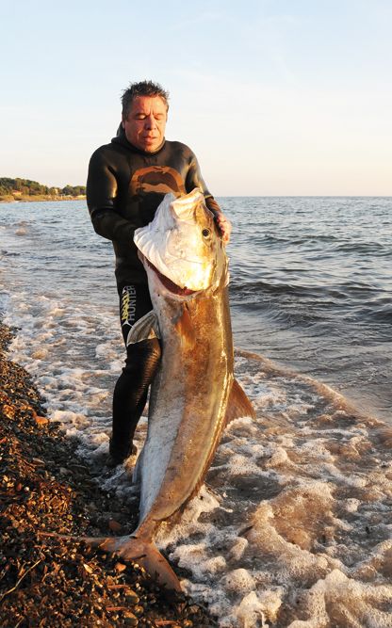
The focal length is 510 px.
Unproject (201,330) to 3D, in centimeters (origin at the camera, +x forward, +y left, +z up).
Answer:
(366, -4, -12)

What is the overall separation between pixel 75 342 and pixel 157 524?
5445mm

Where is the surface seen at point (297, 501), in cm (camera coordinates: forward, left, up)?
(406, -81, -149)

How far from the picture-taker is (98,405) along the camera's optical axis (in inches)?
230

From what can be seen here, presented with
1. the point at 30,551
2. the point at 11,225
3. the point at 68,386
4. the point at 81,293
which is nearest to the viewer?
the point at 30,551

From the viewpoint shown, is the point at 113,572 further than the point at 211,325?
No

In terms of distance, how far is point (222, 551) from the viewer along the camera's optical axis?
3.48m

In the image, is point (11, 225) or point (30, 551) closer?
point (30, 551)

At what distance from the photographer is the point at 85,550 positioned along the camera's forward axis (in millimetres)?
3029

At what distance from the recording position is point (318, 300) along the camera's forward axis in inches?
471

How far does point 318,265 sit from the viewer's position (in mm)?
17656

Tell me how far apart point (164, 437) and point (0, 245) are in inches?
914

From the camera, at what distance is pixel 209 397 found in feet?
12.0

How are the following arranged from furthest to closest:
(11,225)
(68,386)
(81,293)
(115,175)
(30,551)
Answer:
(11,225) > (81,293) > (68,386) > (115,175) > (30,551)

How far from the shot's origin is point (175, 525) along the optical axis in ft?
12.0

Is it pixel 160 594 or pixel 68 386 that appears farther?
pixel 68 386

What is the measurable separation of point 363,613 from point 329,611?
0.64 ft

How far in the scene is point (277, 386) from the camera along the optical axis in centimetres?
673

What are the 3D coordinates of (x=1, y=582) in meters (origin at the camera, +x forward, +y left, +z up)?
(2.62, 1.00, -1.38)

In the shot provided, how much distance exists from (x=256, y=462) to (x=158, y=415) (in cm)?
139

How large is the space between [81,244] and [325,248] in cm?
1181

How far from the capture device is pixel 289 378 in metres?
7.05

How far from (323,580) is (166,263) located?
2301 mm
